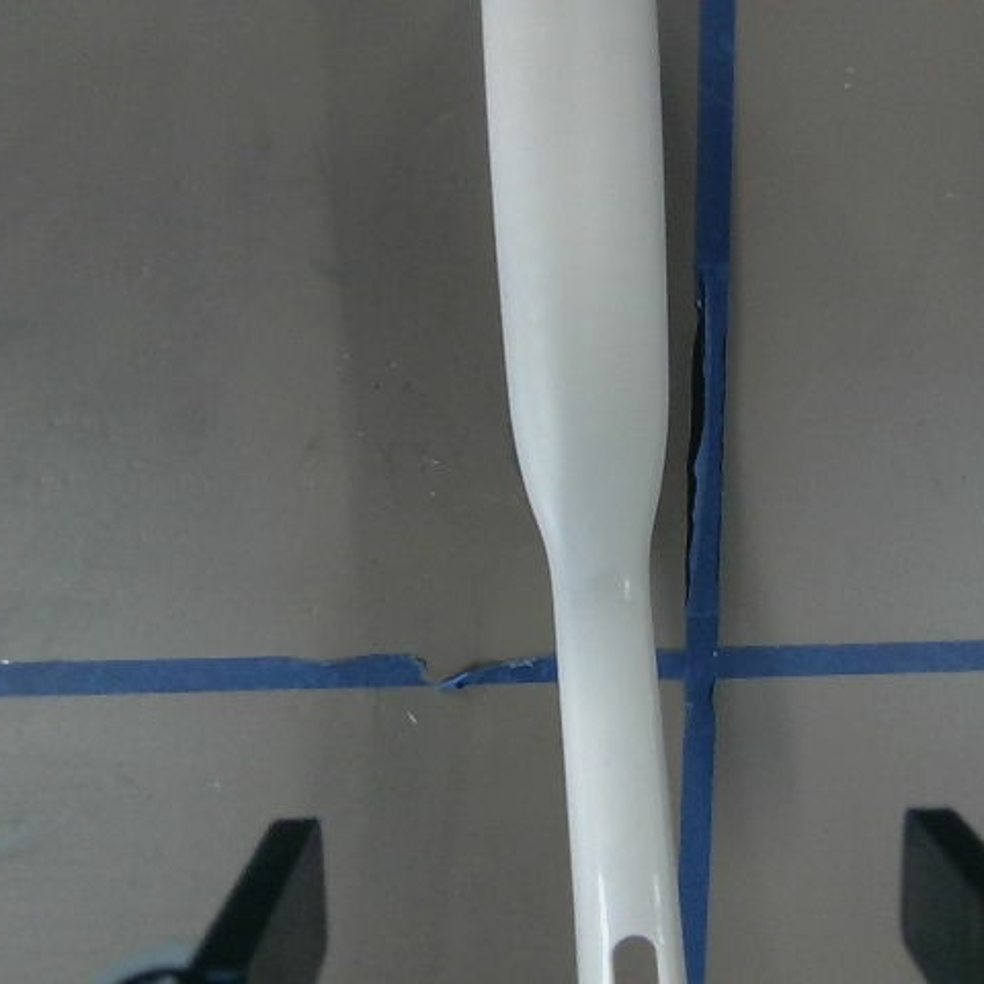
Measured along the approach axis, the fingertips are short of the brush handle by 6 cm.
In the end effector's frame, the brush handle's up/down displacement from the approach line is 15 cm up.
